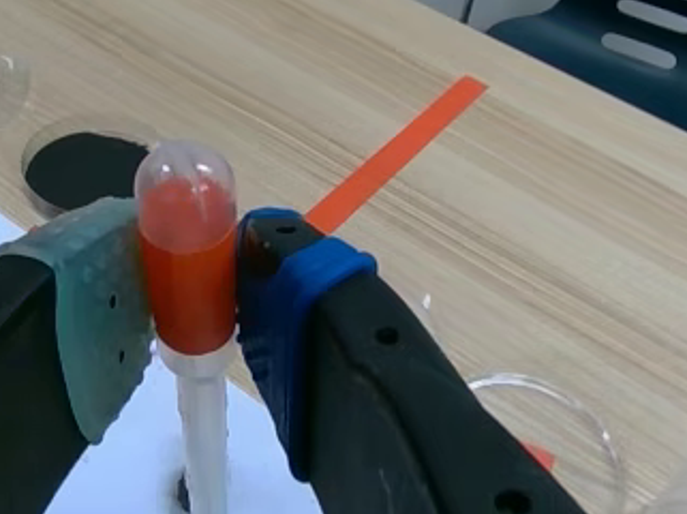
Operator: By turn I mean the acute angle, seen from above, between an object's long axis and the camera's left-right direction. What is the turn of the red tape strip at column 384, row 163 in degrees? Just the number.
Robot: 56
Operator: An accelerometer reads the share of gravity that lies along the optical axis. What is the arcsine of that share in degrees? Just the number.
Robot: 46
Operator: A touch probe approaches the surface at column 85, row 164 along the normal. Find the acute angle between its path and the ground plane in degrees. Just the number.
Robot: 88
